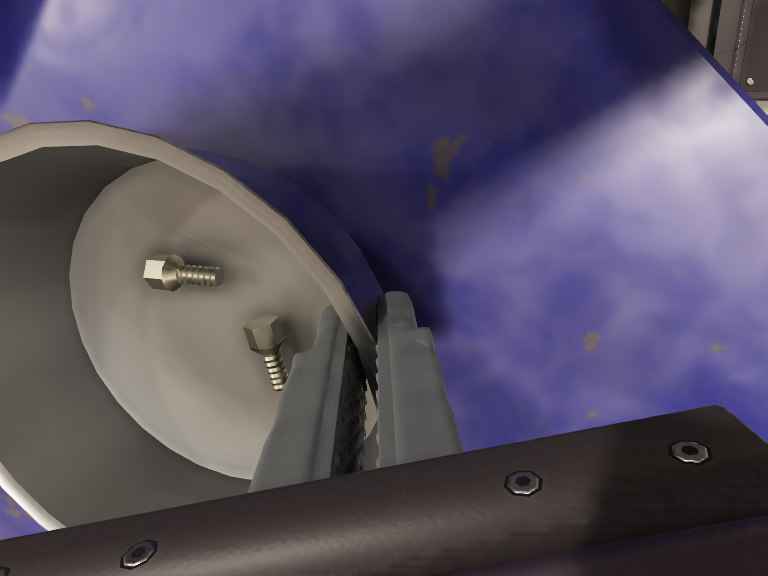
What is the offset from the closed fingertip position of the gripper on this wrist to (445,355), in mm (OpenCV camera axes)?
(34, 18, 63)

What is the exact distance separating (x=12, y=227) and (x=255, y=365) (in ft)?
0.352

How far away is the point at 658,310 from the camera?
0.723 ft

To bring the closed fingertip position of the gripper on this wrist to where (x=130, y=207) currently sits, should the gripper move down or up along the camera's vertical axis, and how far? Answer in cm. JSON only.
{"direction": "up", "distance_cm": 4.8}

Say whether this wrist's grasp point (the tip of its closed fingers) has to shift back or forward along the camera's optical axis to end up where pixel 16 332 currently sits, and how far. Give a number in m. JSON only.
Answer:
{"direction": "forward", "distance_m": 0.039}

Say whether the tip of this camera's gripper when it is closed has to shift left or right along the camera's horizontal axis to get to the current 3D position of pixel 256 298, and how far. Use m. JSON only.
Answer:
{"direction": "left", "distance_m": 0.049}

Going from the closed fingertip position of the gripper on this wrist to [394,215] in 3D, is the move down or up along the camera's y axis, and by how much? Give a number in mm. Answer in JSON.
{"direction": "up", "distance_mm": 46}

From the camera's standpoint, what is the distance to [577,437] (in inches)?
2.80

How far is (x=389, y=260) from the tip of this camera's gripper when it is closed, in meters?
0.058

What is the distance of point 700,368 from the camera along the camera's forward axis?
22.5cm

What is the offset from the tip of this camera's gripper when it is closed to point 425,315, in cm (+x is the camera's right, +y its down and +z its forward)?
(2.4, -0.1, 5.7)

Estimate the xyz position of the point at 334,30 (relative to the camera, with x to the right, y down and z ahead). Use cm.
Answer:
(-2.0, -10.3, 20.7)

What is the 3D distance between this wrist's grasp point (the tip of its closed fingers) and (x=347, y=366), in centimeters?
4.7

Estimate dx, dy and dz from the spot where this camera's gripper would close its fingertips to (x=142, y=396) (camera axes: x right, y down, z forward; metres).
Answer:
(-0.115, 0.039, 0.071)

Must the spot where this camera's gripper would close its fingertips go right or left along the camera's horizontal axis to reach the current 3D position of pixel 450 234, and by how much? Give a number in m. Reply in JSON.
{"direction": "right", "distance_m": 0.033}

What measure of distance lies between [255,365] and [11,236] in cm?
10.7

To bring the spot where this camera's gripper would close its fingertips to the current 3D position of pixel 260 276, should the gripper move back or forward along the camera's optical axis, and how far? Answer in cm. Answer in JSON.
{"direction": "forward", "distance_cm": 2.7}

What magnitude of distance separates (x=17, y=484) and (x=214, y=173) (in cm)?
17.6

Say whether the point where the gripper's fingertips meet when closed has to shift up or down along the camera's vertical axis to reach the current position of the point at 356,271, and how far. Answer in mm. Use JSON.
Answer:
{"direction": "up", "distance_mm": 20}

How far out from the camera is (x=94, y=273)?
0.774 feet
